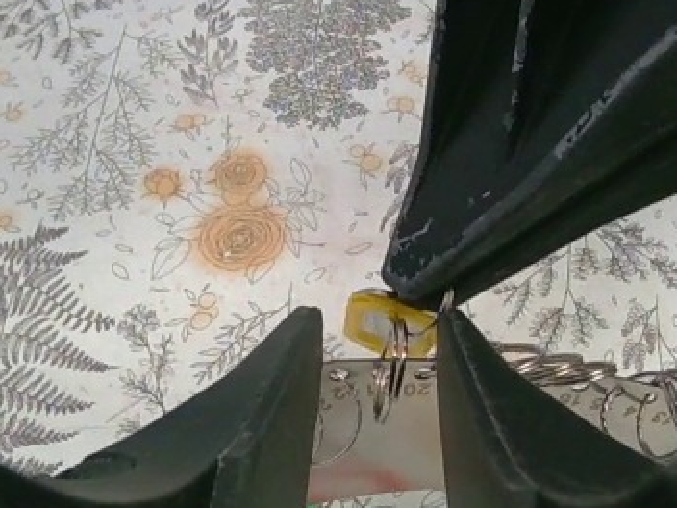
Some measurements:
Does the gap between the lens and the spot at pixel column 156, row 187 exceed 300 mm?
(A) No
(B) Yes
(B) Yes
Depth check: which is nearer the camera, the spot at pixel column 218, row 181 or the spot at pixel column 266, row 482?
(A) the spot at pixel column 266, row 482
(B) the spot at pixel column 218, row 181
(A) the spot at pixel column 266, row 482
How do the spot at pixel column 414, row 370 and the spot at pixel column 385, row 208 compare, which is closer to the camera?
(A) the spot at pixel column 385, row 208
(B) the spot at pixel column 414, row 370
(B) the spot at pixel column 414, row 370
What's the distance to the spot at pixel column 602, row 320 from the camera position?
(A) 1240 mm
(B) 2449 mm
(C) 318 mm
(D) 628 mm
(C) 318 mm
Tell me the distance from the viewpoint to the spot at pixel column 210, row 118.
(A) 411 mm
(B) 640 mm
(A) 411 mm
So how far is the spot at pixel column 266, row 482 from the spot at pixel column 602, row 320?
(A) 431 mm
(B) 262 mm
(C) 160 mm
(B) 262 mm
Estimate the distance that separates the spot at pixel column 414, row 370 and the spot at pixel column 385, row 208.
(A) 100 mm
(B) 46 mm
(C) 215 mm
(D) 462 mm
(C) 215 mm
